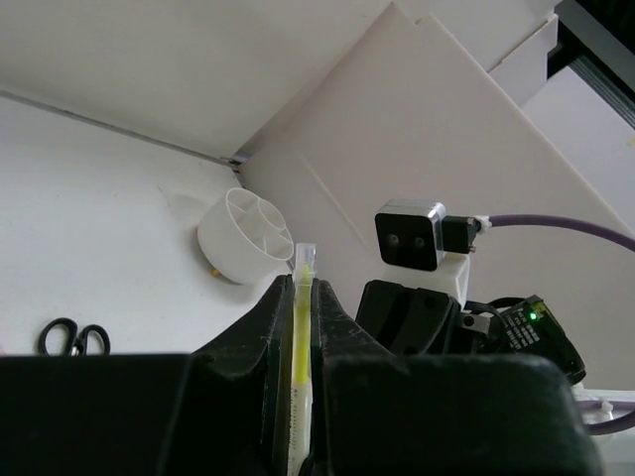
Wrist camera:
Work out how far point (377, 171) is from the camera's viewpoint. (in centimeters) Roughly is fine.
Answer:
About 83 cm
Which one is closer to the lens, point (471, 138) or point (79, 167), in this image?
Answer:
Point (79, 167)
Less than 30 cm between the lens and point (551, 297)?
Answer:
No
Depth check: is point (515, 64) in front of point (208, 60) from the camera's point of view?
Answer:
No
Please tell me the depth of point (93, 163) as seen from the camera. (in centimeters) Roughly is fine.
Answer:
About 56 cm
